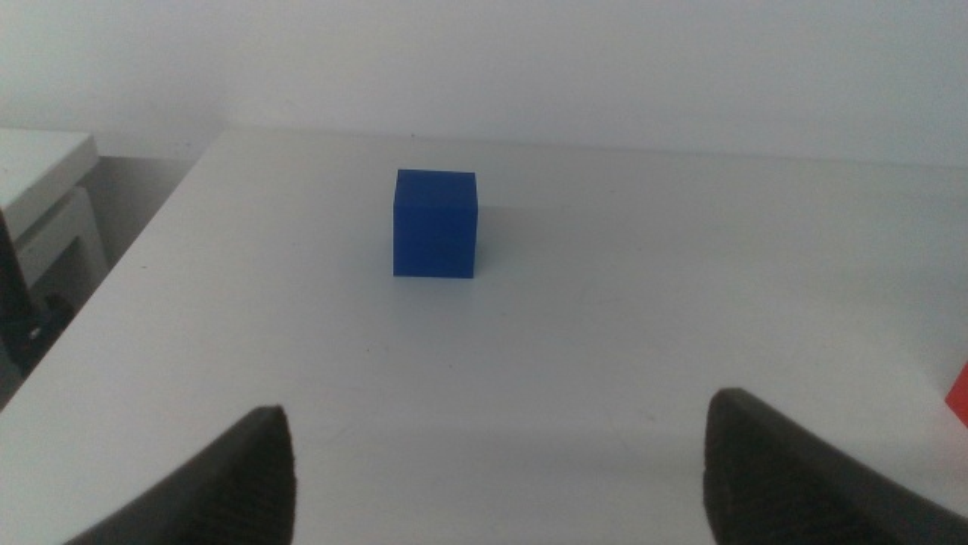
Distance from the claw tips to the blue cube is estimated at 30.1 cm.
